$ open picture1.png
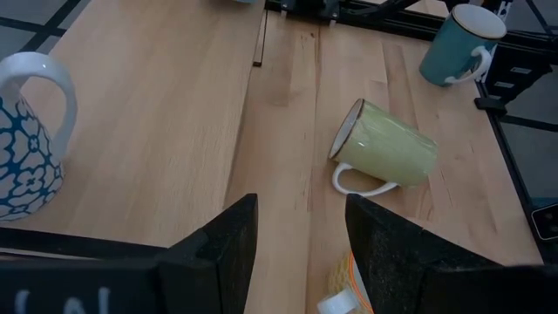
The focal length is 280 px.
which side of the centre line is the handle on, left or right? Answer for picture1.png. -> Left.
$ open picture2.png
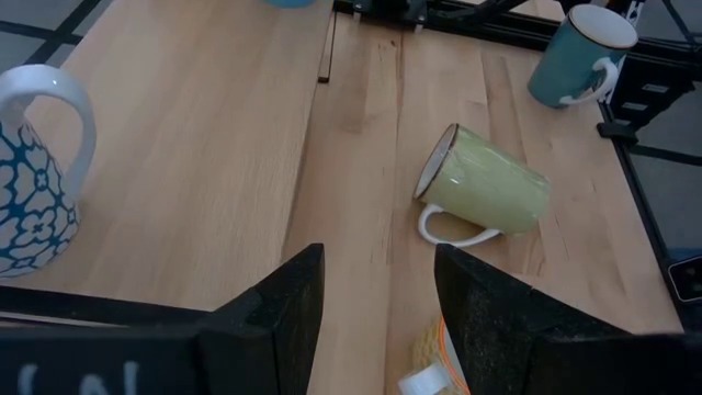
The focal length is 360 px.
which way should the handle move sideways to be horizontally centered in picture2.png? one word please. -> Right.
